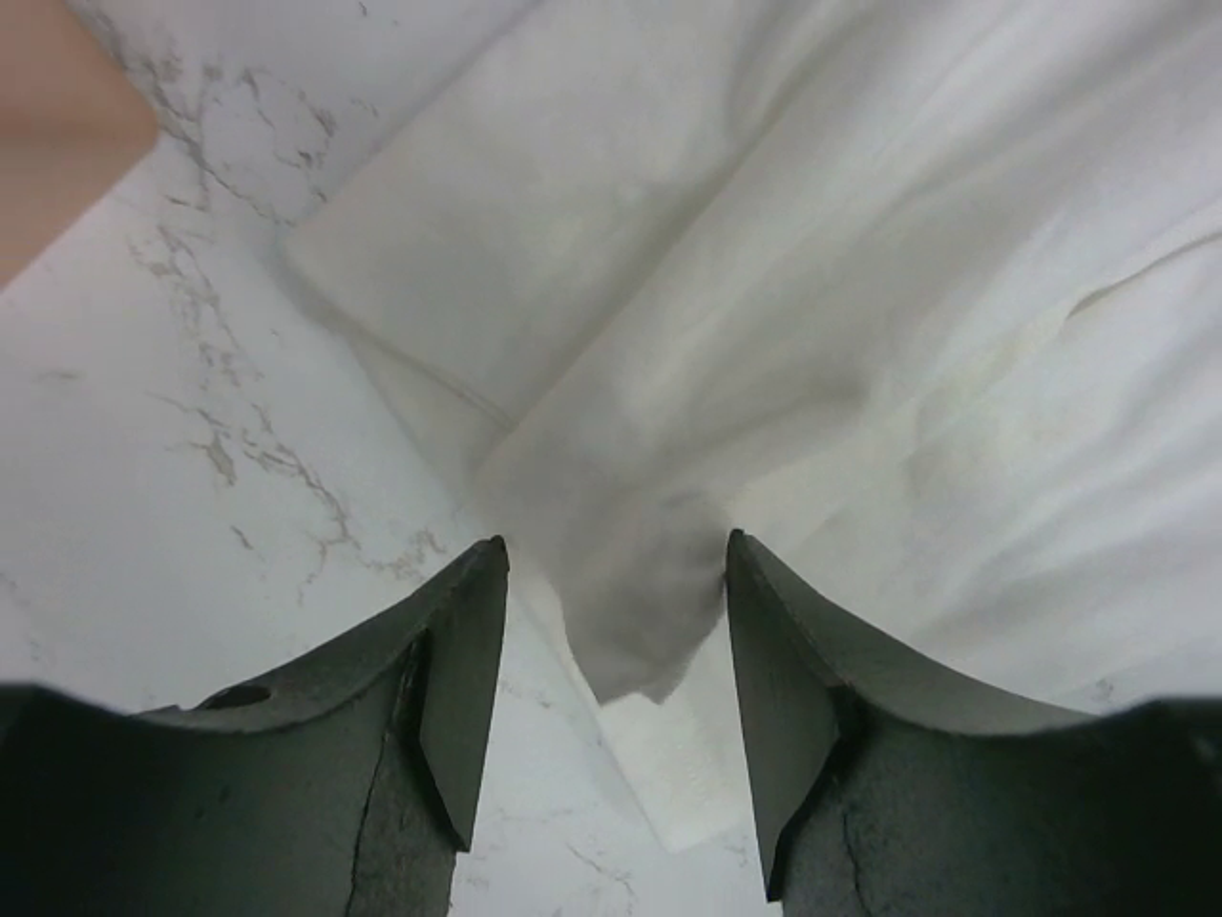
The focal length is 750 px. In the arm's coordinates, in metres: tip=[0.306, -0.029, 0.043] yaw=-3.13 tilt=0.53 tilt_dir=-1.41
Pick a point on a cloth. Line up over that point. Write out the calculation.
Cloth: at (842, 277)
Where the gripper would land: (621, 519)
Gap right in the image ≈ 0.045 m
Gap up in the image ≈ 0.051 m
Image right, in the arm's axes = (cos(yaw), sin(yaw)) = (cos(-3.13), sin(-3.13)) = (-1.000, -0.012)
Image up, in the arm's axes = (-sin(yaw), cos(yaw)) = (0.012, -1.000)
Move = gap right × image right + gap up × image up = 0.045 × (-1.000, -0.012) + 0.051 × (0.012, -1.000) = (-0.044, -0.052) m
Goal = tip + move = (0.306, -0.029) + (-0.044, -0.052) = (0.262, -0.081) m
Length of the move = √((-0.044)² + (-0.052)²) = 0.068 m
Lined up before the move (within 0.02 m)? 0.068 ≥ 0.02, so no
